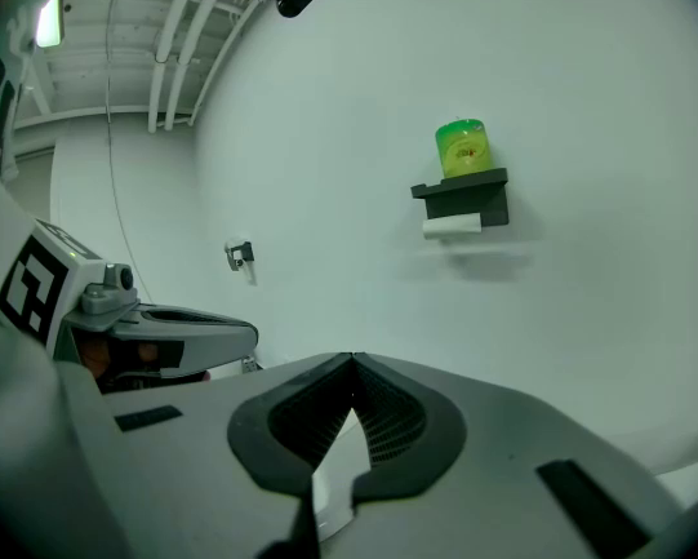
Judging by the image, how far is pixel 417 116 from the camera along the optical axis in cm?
33.4

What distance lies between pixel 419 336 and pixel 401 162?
0.465 meters

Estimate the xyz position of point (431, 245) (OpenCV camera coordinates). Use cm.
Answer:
(19.5, -7.6, 42.8)

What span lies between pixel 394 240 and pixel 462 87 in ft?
1.302

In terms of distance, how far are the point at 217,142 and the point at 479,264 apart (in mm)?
1783

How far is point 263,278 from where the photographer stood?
1031mm

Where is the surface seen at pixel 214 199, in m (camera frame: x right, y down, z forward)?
(-1.111, -0.627, 1.318)

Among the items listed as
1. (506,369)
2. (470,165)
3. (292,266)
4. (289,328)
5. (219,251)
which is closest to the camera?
(470,165)

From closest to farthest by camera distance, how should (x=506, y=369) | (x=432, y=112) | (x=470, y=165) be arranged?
(x=470, y=165)
(x=432, y=112)
(x=506, y=369)

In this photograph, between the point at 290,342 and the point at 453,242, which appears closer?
the point at 453,242

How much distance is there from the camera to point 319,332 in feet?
2.749

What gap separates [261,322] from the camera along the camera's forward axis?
1.254 meters

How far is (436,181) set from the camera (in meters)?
0.369

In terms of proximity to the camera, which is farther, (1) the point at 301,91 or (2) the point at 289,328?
(2) the point at 289,328

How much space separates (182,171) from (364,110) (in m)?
2.363

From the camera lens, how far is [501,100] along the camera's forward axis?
0.217 m

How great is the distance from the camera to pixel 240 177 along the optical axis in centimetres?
93.4

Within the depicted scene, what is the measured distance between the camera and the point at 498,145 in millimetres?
263

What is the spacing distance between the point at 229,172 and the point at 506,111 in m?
1.418

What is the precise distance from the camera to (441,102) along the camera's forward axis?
28.9cm

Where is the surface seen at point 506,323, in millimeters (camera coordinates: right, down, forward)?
(354, 109, 367)

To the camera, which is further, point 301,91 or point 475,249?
point 301,91

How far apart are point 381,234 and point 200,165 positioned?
2.135 m
